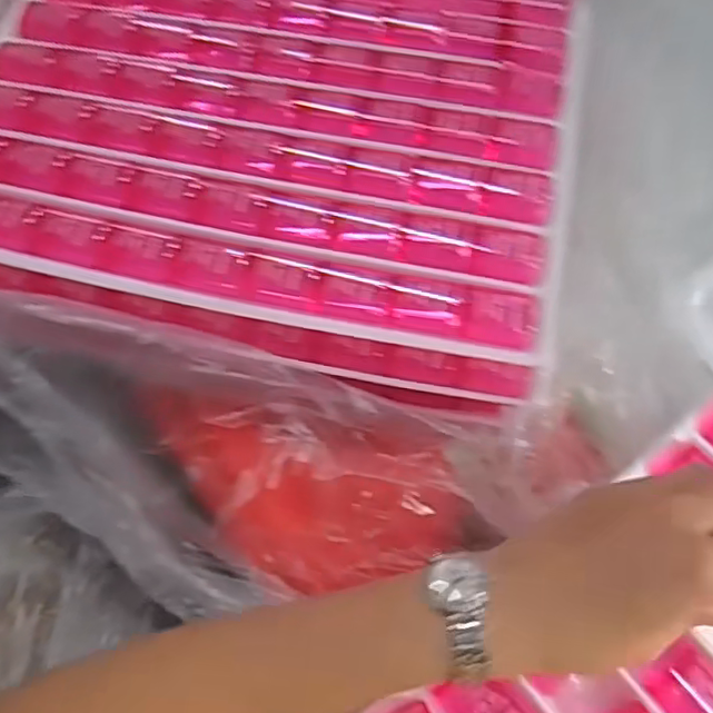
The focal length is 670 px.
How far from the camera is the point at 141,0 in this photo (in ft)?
1.57

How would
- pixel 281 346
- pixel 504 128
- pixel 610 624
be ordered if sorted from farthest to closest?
1. pixel 504 128
2. pixel 281 346
3. pixel 610 624

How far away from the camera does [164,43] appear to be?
0.46 meters

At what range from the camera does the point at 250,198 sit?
0.40m

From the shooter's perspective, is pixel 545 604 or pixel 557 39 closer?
pixel 545 604

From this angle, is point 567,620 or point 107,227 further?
point 107,227

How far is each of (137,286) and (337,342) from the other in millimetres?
118

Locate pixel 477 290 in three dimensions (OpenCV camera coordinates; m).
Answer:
(0.067, -0.036, 0.373)

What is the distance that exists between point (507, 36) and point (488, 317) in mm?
219

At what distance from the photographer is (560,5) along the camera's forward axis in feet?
1.55

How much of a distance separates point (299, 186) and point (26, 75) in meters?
0.20

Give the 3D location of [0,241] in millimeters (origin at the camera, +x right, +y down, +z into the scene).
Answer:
(-202, -65, 387)

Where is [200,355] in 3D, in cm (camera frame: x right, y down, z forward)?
(-8.0, 0.0, 34.6)

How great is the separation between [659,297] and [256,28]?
31.9 cm

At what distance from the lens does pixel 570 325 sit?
1.263 feet

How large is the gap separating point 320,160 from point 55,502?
9.89 inches

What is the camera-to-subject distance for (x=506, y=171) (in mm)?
407

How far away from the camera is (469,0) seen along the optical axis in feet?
1.56

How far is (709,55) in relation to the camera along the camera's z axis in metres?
0.60

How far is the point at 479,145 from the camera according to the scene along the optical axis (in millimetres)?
417

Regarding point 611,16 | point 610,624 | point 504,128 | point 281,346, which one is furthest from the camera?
point 611,16

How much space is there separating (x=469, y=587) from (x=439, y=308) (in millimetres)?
164

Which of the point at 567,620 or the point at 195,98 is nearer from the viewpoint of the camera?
the point at 567,620
